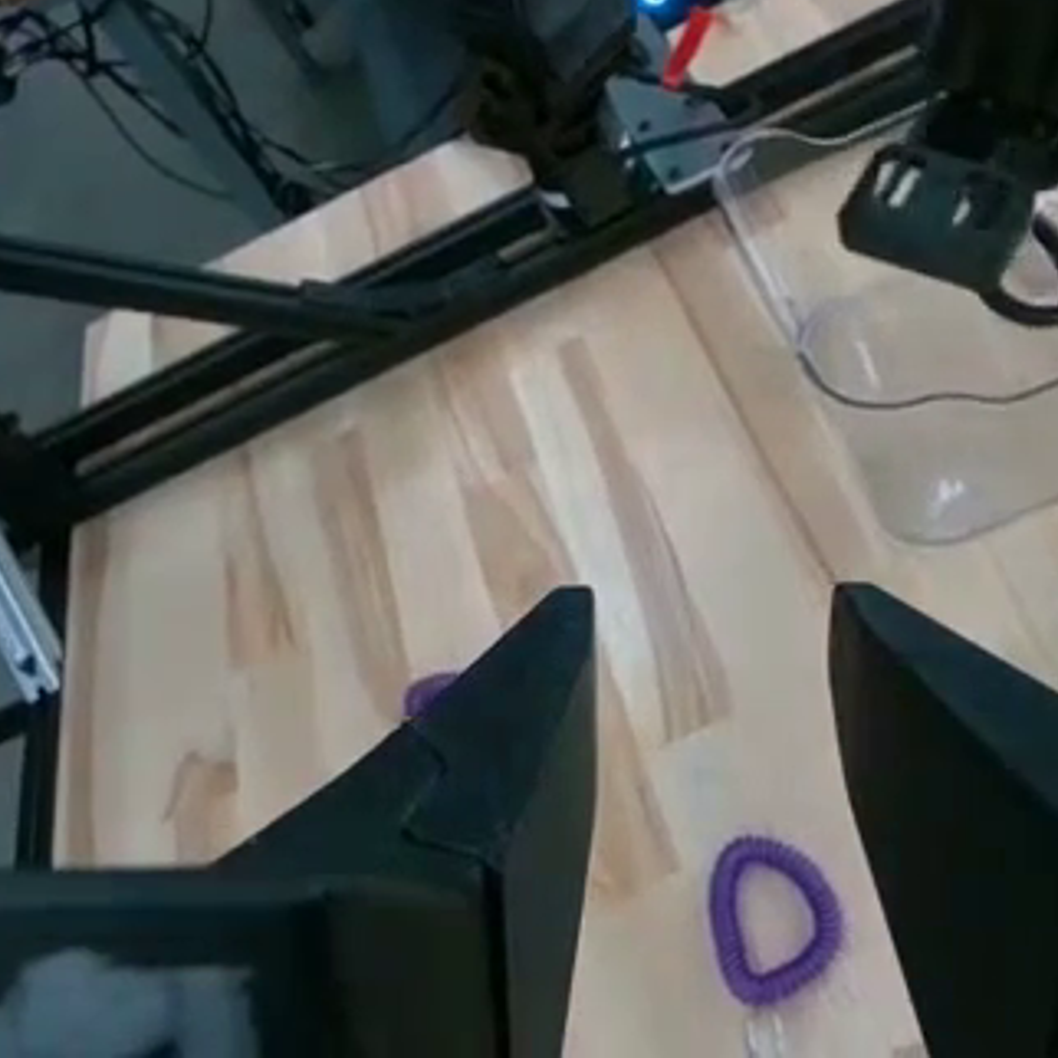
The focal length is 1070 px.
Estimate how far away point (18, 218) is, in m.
2.69
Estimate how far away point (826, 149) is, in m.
0.59
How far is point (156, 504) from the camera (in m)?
0.61
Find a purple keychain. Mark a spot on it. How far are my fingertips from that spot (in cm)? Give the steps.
Where the fingertips would meet: at (736, 645), depth ≈ 10.9 cm
Purple keychain: at (750, 855), depth ≈ 38.5 cm
Ahead = object depth − fingertip depth = 38.5 − 10.9 = 27.6 cm
Right of the fingertips ≈ 3.2 cm
Down from the fingertips ≈ 12.3 cm
Straight-line distance = √(ahead² + right² + down²) = √(27.6² + 3.2² + 12.3²) = 30.4 cm
